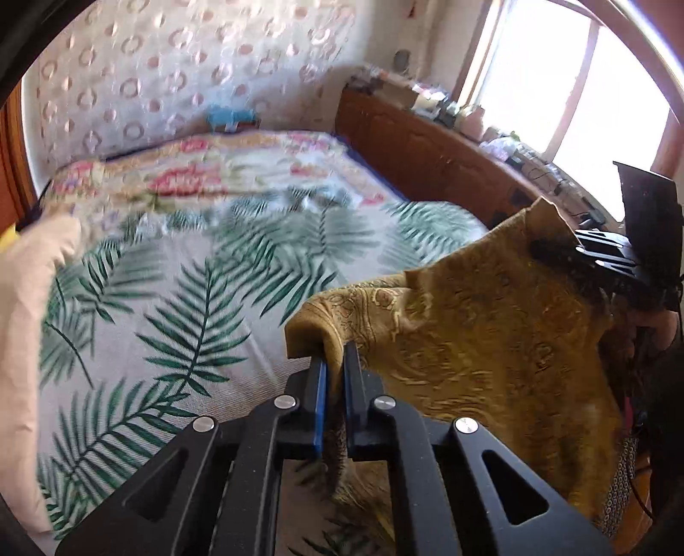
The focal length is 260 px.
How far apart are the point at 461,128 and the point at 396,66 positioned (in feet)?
3.006

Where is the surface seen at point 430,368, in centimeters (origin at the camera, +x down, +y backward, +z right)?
(4.8, -14.5, 5.6)

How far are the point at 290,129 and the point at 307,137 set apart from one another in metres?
0.723

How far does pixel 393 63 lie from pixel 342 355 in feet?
8.145

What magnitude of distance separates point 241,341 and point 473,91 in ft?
6.882

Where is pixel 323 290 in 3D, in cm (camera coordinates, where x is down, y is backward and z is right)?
(0.2, -21.9, -1.0)

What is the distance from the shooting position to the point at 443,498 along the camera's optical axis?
0.041 meters

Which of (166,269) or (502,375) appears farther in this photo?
(166,269)

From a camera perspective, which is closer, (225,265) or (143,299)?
(143,299)

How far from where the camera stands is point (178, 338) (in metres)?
0.160

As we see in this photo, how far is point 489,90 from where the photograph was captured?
120.6 cm

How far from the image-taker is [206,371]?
151mm

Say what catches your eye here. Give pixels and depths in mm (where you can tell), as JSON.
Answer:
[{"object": "cream folded cloth", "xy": [26, 308]}, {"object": "green palm-leaf print sheet", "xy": [171, 308], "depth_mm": 173}]

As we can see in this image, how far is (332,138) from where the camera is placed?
129.9cm

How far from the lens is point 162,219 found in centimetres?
56.4

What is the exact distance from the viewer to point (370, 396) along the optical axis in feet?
0.280

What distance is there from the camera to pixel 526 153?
1131 mm
